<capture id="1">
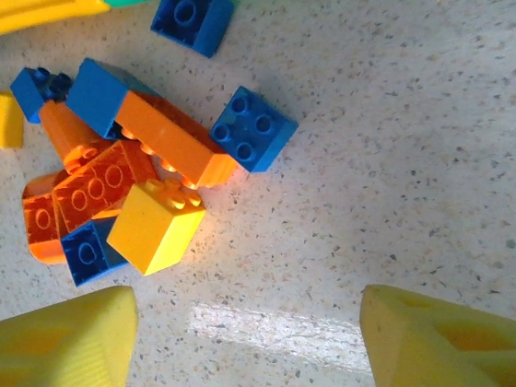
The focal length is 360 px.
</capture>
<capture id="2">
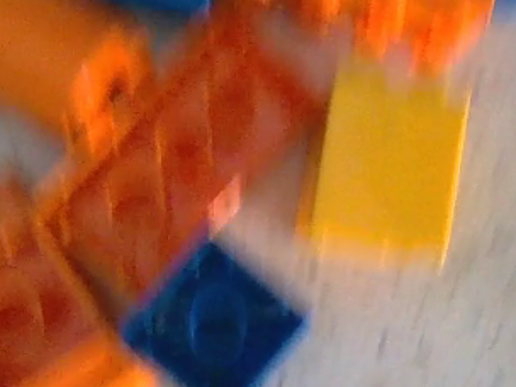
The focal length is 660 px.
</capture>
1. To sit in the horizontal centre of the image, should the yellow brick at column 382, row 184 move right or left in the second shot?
left
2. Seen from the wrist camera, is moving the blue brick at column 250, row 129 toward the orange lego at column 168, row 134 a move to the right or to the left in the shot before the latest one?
left
